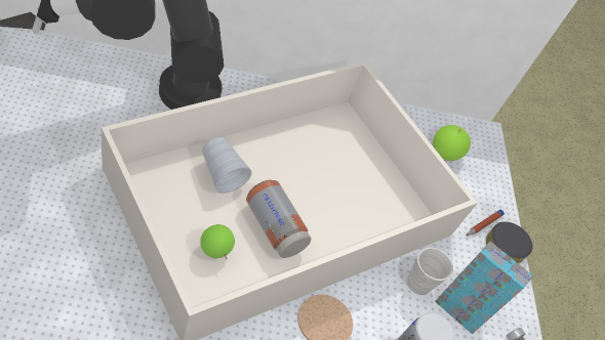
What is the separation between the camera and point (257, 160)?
133.5 centimetres

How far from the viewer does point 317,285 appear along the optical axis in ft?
3.811

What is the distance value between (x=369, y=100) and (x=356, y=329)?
0.519 m

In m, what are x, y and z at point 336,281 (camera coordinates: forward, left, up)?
(1.200, -0.063, -0.207)

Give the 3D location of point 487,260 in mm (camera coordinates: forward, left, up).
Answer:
(1089, -303, -150)

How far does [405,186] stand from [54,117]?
751mm

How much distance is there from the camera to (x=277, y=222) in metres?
1.172

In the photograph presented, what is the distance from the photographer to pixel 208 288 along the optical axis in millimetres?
1131

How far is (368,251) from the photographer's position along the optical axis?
45.40 inches

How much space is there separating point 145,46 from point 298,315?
773mm

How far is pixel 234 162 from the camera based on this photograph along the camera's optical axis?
121.9 centimetres

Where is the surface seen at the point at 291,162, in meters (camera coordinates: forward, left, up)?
(1.353, 0.024, 0.016)

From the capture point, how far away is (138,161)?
1.259 m

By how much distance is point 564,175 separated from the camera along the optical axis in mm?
2477

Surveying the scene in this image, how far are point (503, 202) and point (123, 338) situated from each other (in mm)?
855

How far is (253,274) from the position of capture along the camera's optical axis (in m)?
1.170
